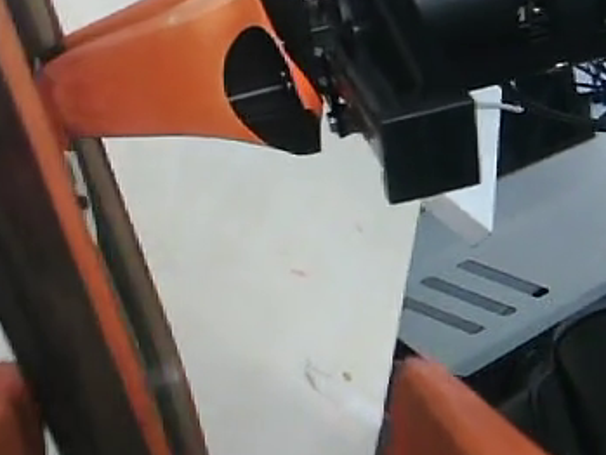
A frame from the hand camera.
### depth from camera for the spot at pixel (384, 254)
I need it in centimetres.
Roughly 66 centimetres

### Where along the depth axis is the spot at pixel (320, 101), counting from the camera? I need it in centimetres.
Roughly 22 centimetres

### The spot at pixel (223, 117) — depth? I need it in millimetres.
Roughly 220 millimetres

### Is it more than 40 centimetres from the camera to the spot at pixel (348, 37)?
No

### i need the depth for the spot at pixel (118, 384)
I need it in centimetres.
Roughly 10 centimetres

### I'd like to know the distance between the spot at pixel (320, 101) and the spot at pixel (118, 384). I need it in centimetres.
Roughly 13 centimetres

